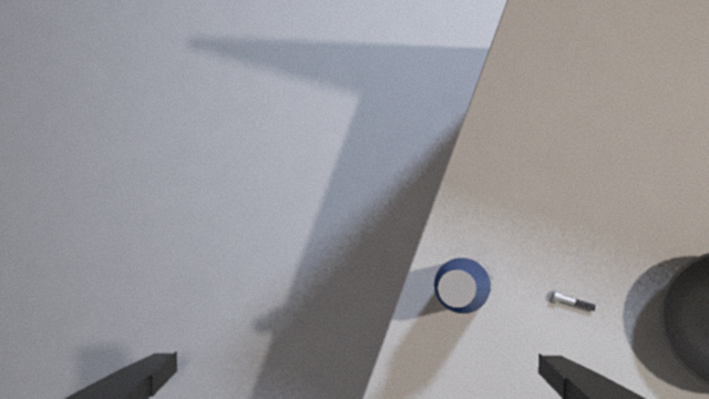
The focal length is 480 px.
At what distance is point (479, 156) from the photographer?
56.1 centimetres

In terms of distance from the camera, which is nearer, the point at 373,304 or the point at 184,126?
the point at 373,304

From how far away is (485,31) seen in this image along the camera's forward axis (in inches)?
48.62

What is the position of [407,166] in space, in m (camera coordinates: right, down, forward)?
(0.138, -0.085, 1.254)

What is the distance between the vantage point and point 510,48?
56.6 cm

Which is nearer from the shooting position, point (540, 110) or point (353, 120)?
point (540, 110)

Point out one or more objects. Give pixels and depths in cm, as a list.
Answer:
- bolt (573, 300): 50.5 cm
- bottle (463, 285): 39.3 cm

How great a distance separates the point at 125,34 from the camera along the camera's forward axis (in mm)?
1592

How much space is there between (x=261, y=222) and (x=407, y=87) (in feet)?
1.801

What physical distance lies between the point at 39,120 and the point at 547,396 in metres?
1.800

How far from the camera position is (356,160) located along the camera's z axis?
129.8cm

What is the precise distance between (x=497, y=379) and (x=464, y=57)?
92.3cm

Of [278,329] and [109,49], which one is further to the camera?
[109,49]

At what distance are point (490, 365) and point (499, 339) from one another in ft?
0.098

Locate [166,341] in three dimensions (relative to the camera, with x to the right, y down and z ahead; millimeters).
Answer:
(-550, 417, 1406)

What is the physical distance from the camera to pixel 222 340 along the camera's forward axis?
1.353 m

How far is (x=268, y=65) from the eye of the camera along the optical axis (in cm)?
141.5

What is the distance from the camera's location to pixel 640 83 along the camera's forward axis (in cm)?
51.9
